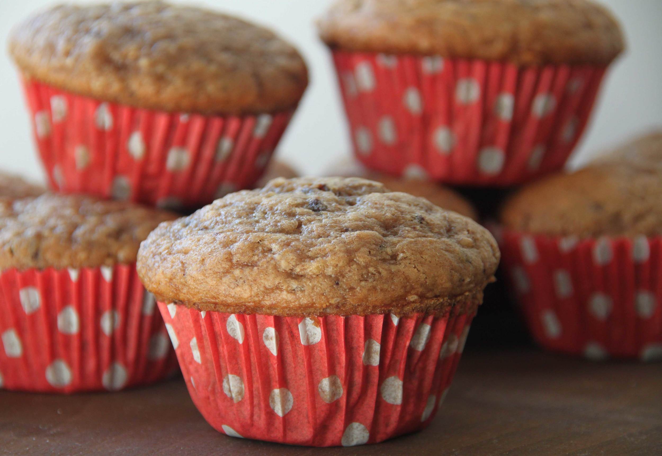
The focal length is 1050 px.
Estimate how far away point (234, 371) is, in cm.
23.2
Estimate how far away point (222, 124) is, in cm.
27.9
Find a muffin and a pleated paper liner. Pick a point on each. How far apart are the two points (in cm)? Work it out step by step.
Muffin: pixel (318, 307), depth: about 21.8 cm
Pleated paper liner: pixel (315, 374), depth: about 22.8 cm
Offset across the image: about 1.5 cm
Depth offset = 22.8 - 21.8 = 1.0 cm
Straight-line distance = sqrt(offset across the image^2 + depth offset^2) = sqrt(1.5^2 + 1.0^2) = 1.8 cm
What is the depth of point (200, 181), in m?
0.290
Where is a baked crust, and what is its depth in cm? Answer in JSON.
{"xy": [320, 251], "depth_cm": 22.0}
